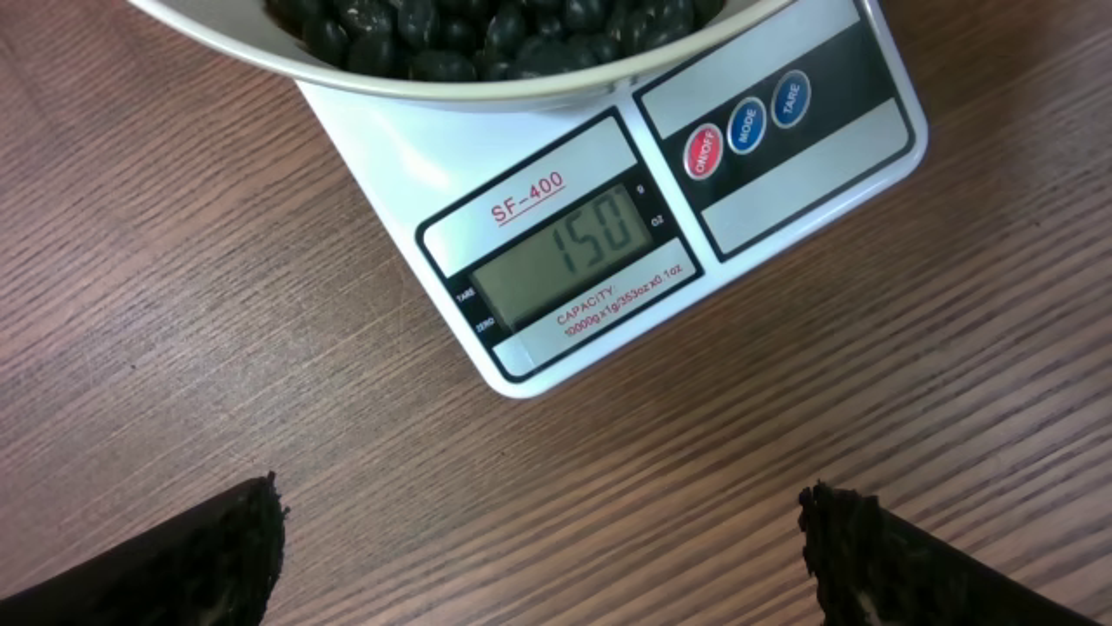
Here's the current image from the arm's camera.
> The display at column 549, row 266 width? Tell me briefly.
The width of the display at column 549, row 266 is 20 millimeters.
